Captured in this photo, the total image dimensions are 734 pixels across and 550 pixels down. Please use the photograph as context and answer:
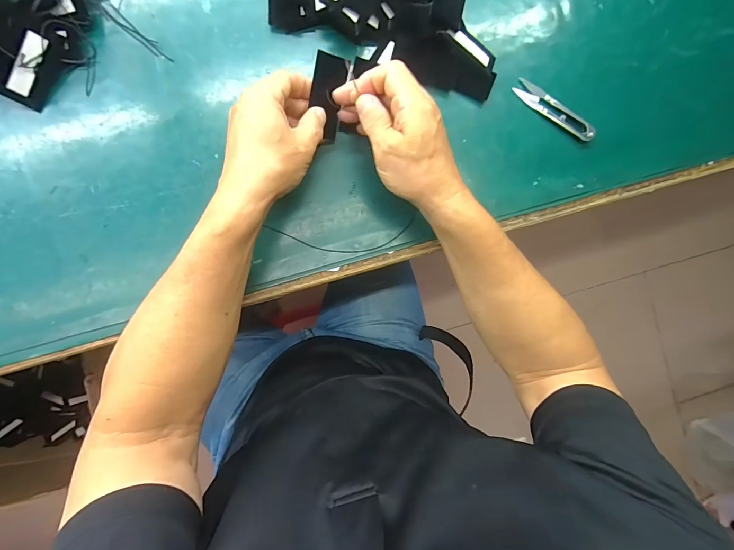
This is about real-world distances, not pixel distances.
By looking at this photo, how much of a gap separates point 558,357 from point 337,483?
0.224m

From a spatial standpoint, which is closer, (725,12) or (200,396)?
(200,396)

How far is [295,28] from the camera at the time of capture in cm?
36.7

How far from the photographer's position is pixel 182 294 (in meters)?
0.276

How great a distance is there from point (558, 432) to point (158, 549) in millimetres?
289

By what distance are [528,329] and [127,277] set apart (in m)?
0.389

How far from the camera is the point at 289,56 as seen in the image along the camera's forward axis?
37.4 centimetres

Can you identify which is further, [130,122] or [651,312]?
[651,312]

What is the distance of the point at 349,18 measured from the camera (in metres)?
0.347

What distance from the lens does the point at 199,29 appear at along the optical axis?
356 mm

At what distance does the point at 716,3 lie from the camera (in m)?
0.424

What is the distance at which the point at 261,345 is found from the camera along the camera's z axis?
0.583 meters

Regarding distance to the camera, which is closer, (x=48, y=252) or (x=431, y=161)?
(x=431, y=161)

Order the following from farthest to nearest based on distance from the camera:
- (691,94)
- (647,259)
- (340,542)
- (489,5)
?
(647,259) → (691,94) → (489,5) → (340,542)

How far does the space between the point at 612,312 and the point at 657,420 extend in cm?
43.4

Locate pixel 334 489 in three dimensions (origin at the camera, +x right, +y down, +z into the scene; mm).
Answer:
(-22, 143, 237)

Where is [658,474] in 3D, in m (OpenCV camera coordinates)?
(0.202, 0.139, 0.247)

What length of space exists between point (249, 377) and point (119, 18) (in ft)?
1.471

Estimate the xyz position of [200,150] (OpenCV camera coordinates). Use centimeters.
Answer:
(-16.7, -12.5, 35.6)

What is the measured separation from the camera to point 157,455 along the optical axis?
26.6 cm

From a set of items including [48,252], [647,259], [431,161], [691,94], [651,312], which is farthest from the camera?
[647,259]

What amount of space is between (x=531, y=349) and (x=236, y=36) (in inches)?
16.80

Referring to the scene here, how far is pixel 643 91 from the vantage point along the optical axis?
16.48 inches
